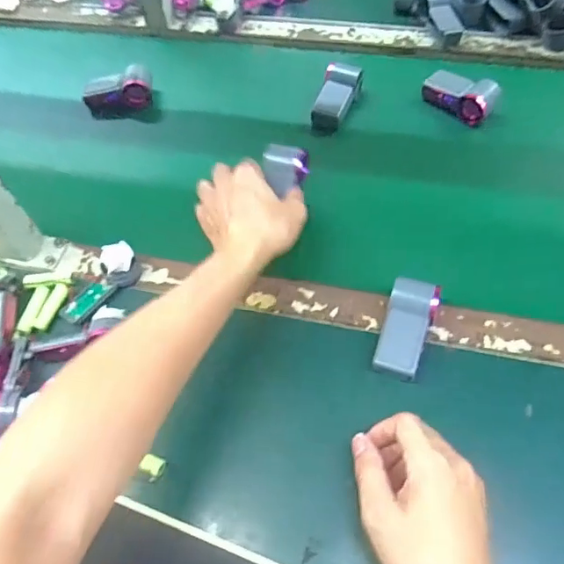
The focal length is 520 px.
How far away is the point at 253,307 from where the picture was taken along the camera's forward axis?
523 mm

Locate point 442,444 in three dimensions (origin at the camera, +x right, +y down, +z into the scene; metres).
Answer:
(0.119, 0.121, 0.389)

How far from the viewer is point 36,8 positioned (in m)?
0.881

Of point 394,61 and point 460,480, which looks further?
point 394,61

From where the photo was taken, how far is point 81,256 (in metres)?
0.583

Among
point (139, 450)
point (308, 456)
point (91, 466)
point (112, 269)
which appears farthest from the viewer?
point (112, 269)

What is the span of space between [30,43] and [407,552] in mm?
917

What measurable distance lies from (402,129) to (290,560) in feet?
1.670

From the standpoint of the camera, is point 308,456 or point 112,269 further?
point 112,269

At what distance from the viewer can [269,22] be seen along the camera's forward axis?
31.49 inches

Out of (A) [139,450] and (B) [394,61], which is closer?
(A) [139,450]

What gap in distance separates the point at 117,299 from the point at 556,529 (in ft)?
1.475

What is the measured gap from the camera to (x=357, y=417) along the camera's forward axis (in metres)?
0.474

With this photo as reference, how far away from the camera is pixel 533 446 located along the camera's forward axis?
0.449 m

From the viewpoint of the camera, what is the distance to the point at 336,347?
0.503 metres

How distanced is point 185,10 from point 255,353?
1.964 feet

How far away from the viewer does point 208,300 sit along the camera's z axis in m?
0.403

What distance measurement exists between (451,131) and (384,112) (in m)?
0.090

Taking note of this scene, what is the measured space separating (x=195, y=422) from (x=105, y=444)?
152mm

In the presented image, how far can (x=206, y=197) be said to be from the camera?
52.7cm

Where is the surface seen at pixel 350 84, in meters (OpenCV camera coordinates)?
(0.089, -0.255, 0.675)

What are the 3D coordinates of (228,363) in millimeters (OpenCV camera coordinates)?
(-50, 77, 496)

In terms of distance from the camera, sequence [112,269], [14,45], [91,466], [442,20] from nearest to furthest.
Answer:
[91,466]
[112,269]
[442,20]
[14,45]
